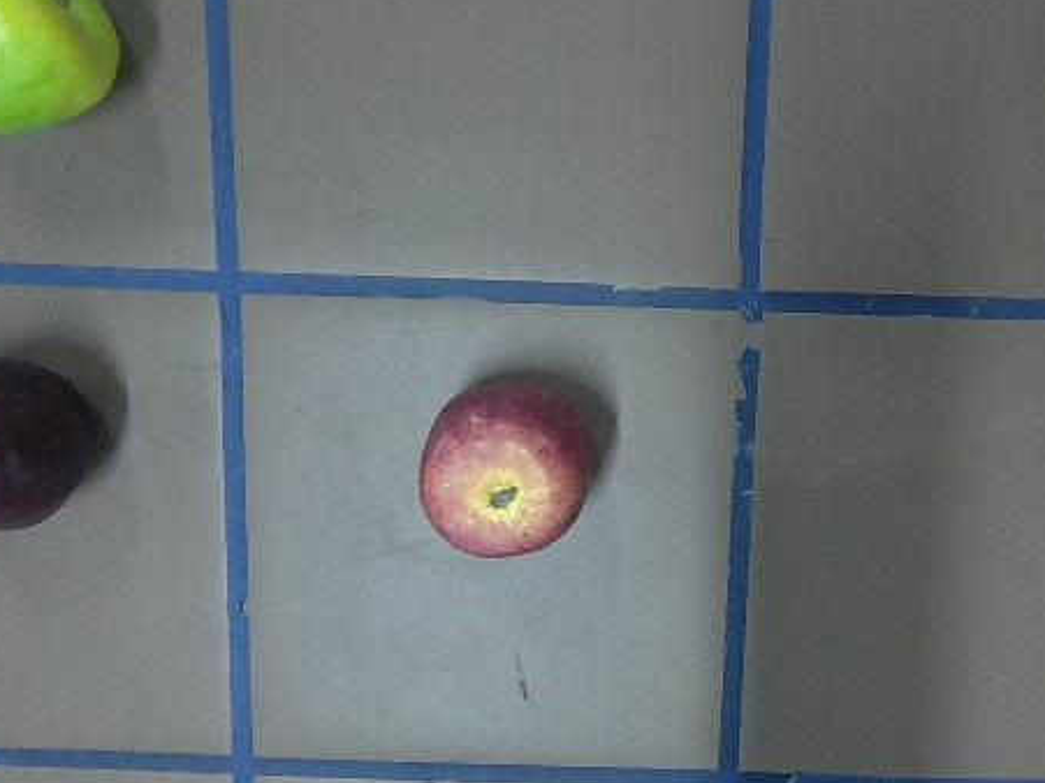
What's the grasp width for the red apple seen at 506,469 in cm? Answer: 7.0
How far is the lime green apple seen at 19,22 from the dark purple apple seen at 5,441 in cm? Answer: 16.6
